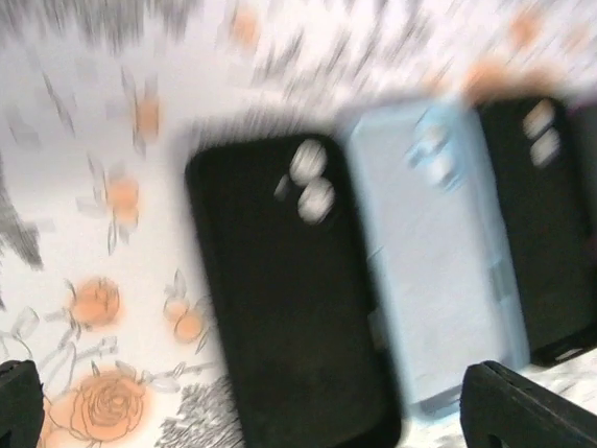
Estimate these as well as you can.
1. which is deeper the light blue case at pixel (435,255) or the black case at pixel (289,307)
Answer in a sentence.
Between the light blue case at pixel (435,255) and the black case at pixel (289,307), the object deeper in the scene is the light blue case.
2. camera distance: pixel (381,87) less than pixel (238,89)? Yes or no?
No.
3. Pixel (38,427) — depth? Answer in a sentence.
Pixel (38,427) lies at roughly 0.089 m from the camera.
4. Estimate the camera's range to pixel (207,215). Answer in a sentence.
From the lens, pixel (207,215) is about 0.188 m away.
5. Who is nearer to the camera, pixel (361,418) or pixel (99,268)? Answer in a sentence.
Out of pixel (361,418) and pixel (99,268), closest to the camera is pixel (99,268).
